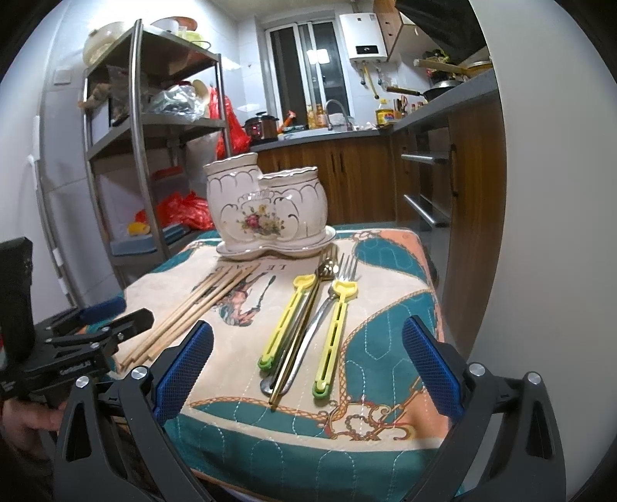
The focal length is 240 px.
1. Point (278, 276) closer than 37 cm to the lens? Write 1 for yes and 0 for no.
1
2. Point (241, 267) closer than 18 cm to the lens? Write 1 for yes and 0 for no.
0
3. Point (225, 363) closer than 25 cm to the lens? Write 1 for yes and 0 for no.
1
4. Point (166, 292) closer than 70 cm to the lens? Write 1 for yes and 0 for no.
1
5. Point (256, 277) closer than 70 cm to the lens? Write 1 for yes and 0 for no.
1
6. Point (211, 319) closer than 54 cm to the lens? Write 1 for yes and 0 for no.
1
